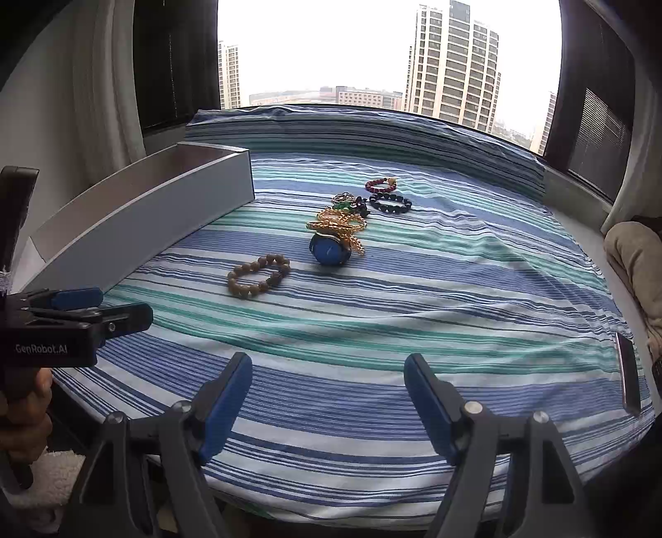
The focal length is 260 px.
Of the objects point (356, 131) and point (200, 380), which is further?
point (356, 131)

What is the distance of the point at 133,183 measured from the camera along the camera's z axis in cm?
44.7

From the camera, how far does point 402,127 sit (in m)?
0.582

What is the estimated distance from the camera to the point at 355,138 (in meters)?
0.621

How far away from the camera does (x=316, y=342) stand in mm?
242

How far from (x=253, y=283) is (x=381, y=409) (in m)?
0.199

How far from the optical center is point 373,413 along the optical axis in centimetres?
19.3

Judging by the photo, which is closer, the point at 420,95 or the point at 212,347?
the point at 212,347

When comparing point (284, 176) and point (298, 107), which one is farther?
point (298, 107)

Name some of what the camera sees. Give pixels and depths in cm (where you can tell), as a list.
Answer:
- blue-faced watch (330, 249): 30.4 cm
- dark bead bracelet (390, 203)
- red bead bracelet (380, 185)
- beige cushion (637, 265)
- phone (629, 373)
- gold chain (337, 224)

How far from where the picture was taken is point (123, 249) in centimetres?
27.5

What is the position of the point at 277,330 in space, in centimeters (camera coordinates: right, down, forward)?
(-4.9, 4.5, 24.5)

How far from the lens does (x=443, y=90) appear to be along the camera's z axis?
23.66 inches

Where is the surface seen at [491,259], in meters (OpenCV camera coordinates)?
(0.259, -0.041, 0.343)

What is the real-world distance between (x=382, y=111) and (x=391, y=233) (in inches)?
21.34

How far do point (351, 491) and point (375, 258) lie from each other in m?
0.272

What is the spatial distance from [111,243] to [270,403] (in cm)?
30.1

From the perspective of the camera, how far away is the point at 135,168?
43.1 centimetres
